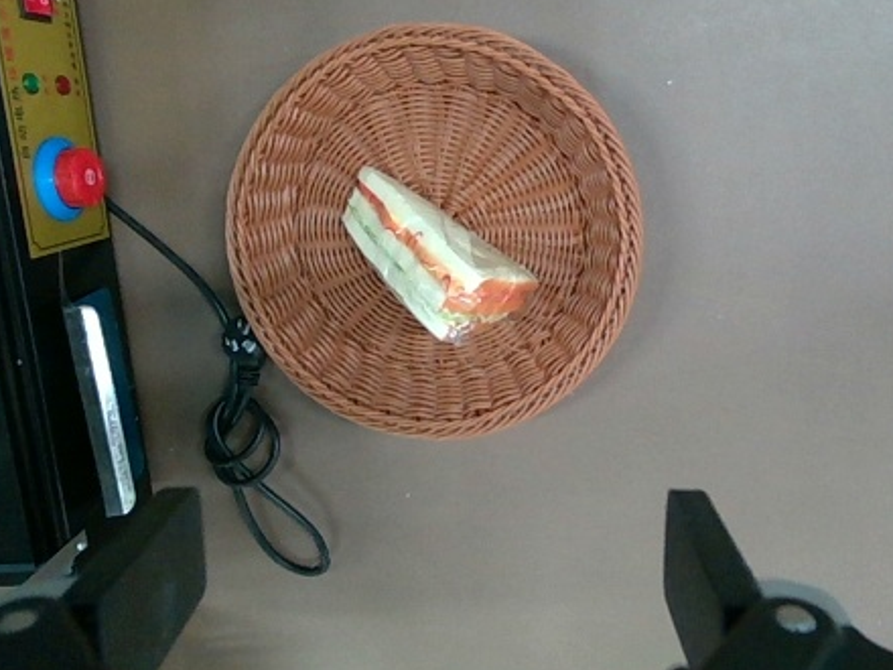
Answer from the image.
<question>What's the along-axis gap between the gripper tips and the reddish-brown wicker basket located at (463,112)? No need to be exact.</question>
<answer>43 cm.</answer>
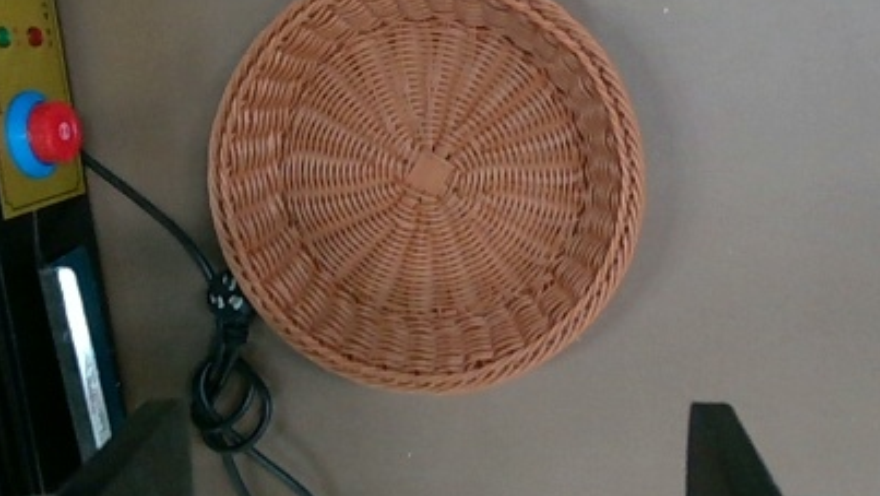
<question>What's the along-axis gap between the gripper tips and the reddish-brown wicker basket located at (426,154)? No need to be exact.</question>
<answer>44 cm.</answer>
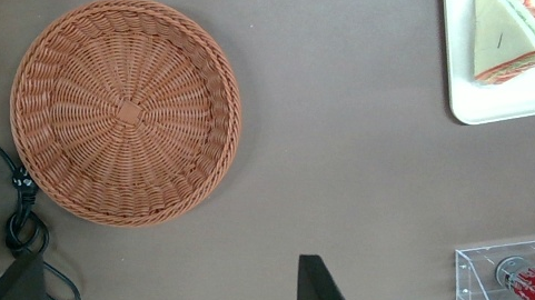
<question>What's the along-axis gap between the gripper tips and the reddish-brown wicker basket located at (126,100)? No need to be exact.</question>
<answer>42 cm.</answer>
